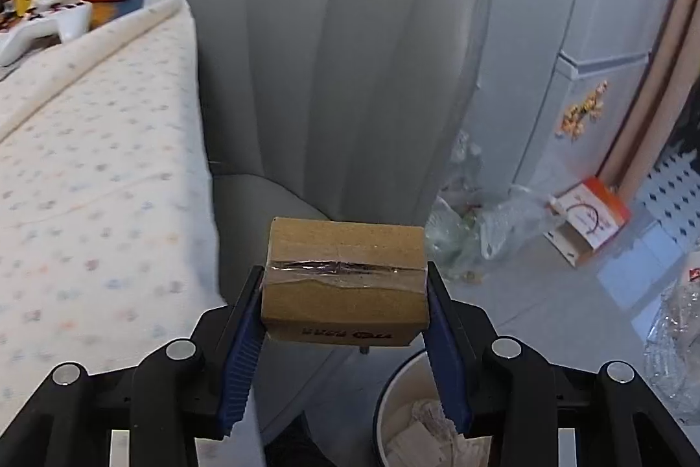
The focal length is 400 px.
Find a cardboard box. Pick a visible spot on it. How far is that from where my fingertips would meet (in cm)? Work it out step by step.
Where the fingertips would meet: pixel (339, 278), depth ~ 13.1 cm
Cardboard box: pixel (339, 281), depth ~ 10.4 cm
Ahead = object depth - fingertip depth = 10.4 - 13.1 = -2.7 cm
Right of the fingertips ~ 0.0 cm
Down from the fingertips ~ -0.6 cm
Total distance = sqrt(ahead**2 + right**2 + down**2) = sqrt((-2.7)**2 + 0.0**2 + (-0.6)**2) = 2.8 cm
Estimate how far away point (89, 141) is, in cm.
27.3
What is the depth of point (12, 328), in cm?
15.6
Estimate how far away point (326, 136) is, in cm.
55.1
